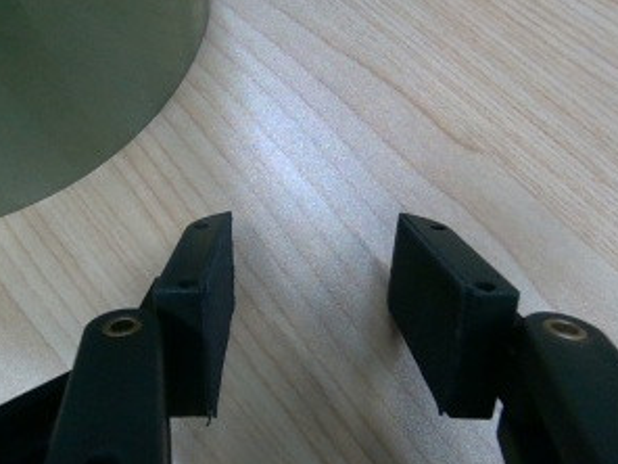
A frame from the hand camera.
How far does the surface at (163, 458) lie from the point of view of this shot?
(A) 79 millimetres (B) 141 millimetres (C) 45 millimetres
C
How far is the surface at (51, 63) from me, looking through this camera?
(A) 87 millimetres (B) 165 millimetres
A
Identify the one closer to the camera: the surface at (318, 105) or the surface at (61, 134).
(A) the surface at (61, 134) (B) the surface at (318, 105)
A
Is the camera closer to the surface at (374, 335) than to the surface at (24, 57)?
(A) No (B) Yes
A
